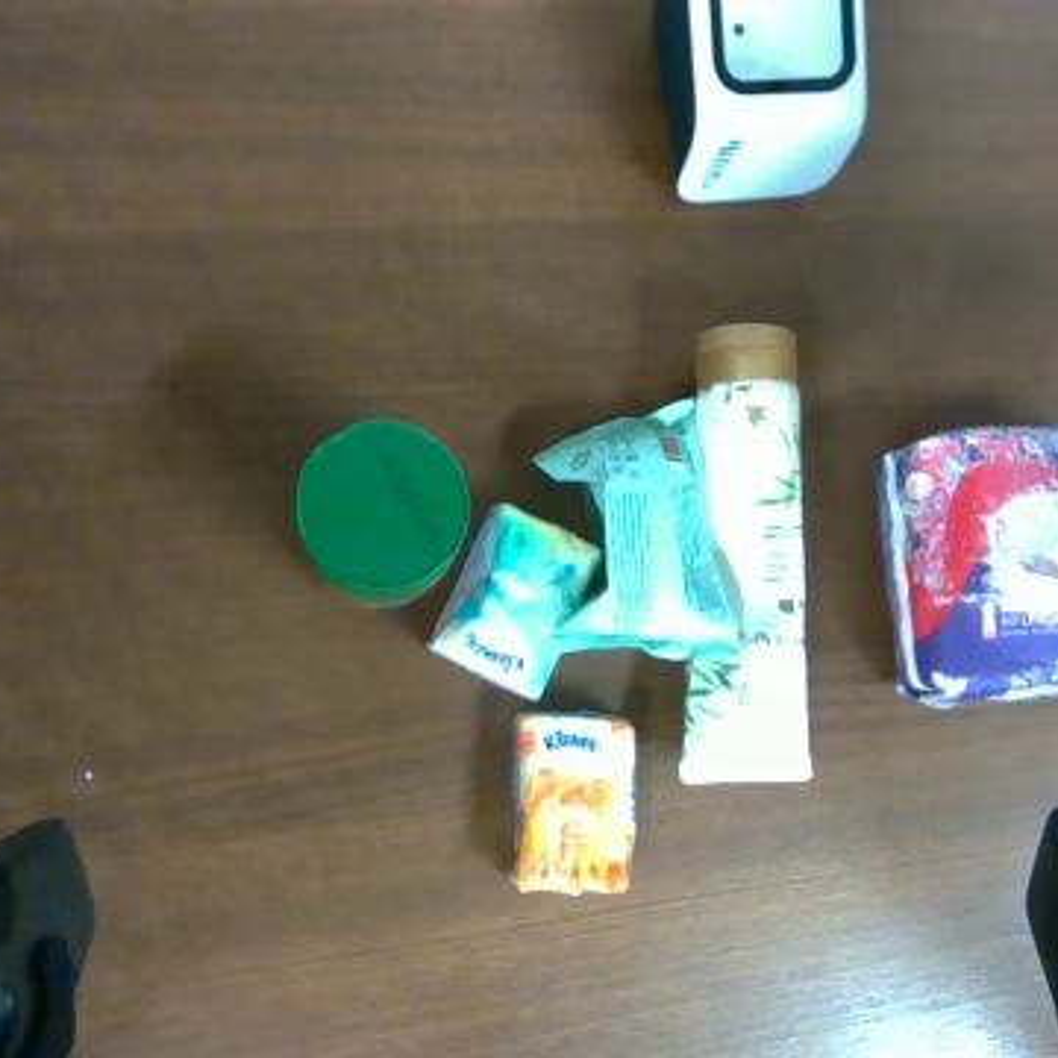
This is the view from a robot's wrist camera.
Tell me how far into the scene the teal packet at x=527, y=568 sits, measured from the camera. A rough figure will do.
Answer:
42 cm
How wide is the green screw lid at x=383, y=501, so I know how far to open the claw? A rough figure will do.
Answer:
6 cm
Any idea how far the green screw lid at x=383, y=501 is from the teal packet at x=527, y=568? A rough figure will do.
Answer:
8 cm
